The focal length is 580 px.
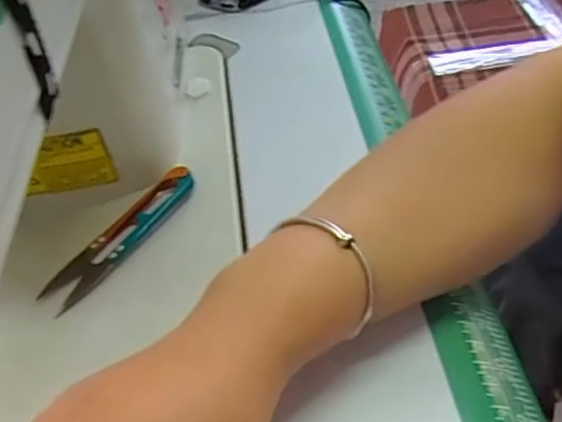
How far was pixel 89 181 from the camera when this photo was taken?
0.321 metres

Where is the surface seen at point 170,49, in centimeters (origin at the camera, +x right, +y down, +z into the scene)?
(-6.8, -9.9, 35.8)

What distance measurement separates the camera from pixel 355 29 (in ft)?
1.457

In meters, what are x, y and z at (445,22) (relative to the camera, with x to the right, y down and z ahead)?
(0.310, -0.355, 1.097)

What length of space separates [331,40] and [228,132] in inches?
4.96

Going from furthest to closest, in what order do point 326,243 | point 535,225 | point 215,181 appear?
point 215,181 → point 535,225 → point 326,243

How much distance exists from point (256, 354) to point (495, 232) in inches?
4.94

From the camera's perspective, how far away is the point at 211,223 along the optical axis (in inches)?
13.09

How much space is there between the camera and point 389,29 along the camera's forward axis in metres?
1.078

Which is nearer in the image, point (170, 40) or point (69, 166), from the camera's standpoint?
point (69, 166)

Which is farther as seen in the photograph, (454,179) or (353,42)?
(353,42)

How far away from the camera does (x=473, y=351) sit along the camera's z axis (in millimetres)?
254

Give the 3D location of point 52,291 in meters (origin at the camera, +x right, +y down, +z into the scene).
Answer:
(-0.116, 0.041, 0.295)

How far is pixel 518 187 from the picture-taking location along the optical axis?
25.8cm

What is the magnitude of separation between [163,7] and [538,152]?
0.748 ft

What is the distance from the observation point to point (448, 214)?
9.81 inches

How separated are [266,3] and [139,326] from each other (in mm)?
283

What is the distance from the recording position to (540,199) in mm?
264

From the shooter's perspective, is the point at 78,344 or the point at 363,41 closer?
the point at 78,344

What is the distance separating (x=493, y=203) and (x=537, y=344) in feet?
1.221

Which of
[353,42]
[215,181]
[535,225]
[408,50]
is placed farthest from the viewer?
[408,50]

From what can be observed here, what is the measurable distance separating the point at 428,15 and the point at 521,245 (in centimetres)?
84.5

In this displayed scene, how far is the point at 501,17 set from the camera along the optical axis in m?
1.013
